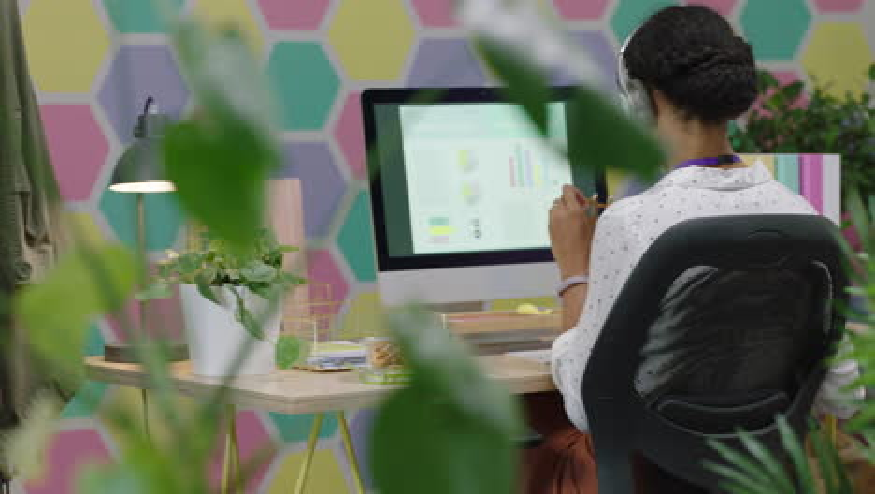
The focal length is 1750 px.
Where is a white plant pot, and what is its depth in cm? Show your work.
Position in the image: (227, 334)
Opposite edges: (182, 305), (273, 360)
Size in pixels = √((273 − 182)² + (360 − 305)²) = 106 px
Real size ≈ 19.8 cm
Depth = focal length × real size ÷ size in pixels = 1750 × 19.8 ÷ 106 = 326.9 cm
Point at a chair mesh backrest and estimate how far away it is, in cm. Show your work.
Position in the image: (735, 332)
Opposite edges: (638, 369), (831, 300)
Size in pixels = √((831 − 638)² + (369 − 300)²) = 205 px
Real size ≈ 34.5 cm
Depth = focal length × real size ÷ size in pixels = 1750 × 34.5 ÷ 205 = 294.5 cm
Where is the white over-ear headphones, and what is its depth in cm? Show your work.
Position in the image: (632, 88)
Opposite edges: (623, 43), (642, 120)
Size in pixels = √((642 − 623)² + (120 − 43)²) = 79 px
Real size ≈ 14.7 cm
Depth = focal length × real size ÷ size in pixels = 1750 × 14.7 ÷ 79 = 325.6 cm
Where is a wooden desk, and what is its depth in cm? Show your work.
Position in the image: (311, 386)
Opposite edges: (94, 378), (550, 382)
Size in pixels = √((550 − 94)² + (382 − 378)²) = 456 px
Real size ≈ 81.0 cm
Depth = focal length × real size ÷ size in pixels = 1750 × 81.0 ÷ 456 = 310.9 cm
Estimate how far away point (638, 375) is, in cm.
298.5
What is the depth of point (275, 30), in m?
4.862
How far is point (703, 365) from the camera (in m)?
2.967
